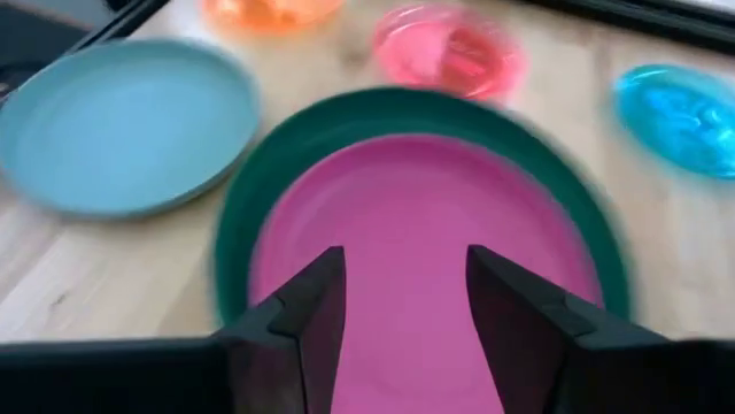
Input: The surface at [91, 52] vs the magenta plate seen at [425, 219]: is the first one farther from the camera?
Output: Yes
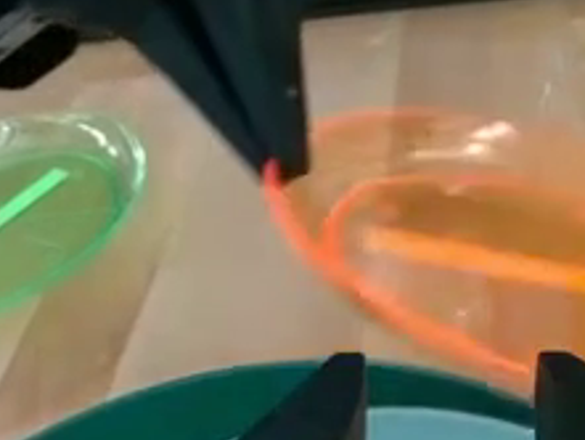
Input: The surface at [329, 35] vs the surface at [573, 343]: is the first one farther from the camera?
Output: Yes
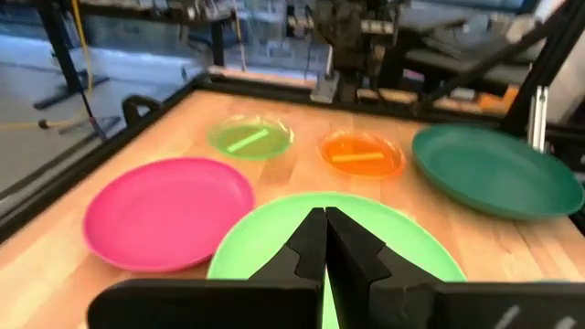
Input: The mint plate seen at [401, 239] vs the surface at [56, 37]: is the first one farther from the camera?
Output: No
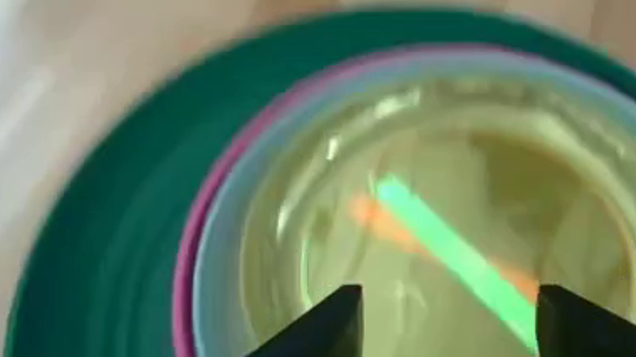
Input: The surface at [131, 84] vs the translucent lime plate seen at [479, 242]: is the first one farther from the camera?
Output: Yes
